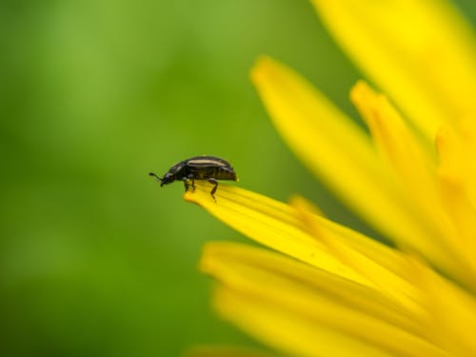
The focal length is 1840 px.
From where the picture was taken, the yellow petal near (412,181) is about 9 cm away.
